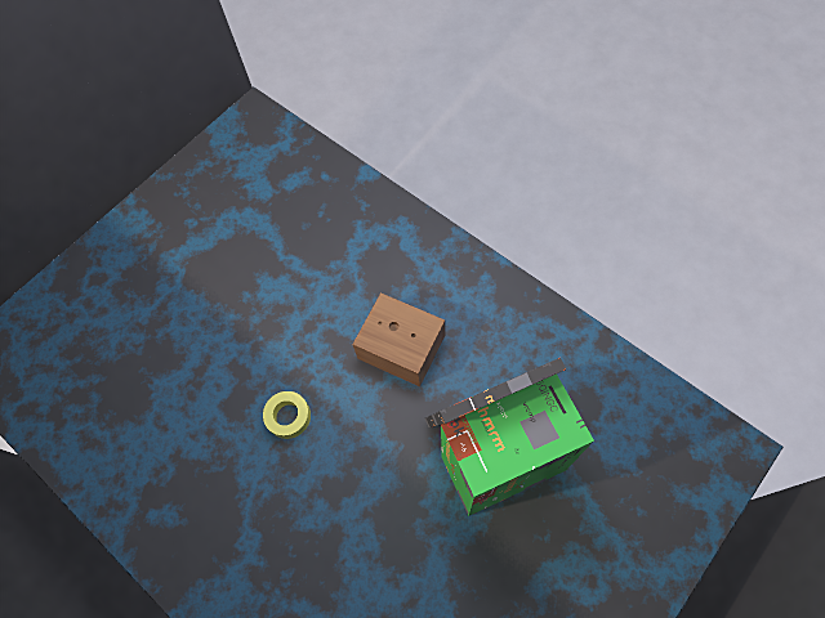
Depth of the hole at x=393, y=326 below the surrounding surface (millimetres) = 8
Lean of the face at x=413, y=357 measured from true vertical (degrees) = 90
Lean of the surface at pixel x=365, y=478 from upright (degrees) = 90
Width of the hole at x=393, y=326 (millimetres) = 13
